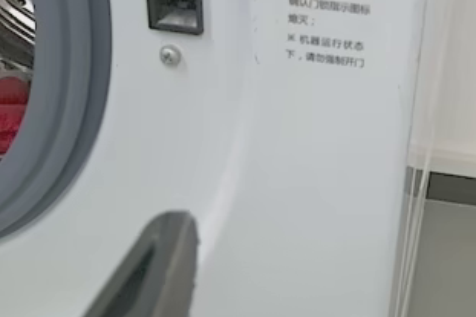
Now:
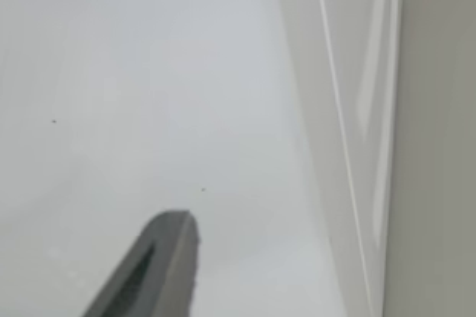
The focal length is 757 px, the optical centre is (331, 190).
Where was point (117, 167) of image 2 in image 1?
out of view
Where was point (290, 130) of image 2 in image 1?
out of view
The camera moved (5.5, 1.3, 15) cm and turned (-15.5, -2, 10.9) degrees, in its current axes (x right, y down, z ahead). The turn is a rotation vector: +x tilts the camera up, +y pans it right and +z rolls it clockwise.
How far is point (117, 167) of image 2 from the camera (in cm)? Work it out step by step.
In image 1: out of view, so can't triangulate
Estimated depth ≈ 26.6 cm
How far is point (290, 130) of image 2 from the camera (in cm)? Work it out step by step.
In image 1: out of view, so can't triangulate
Estimated depth ≈ 24.4 cm
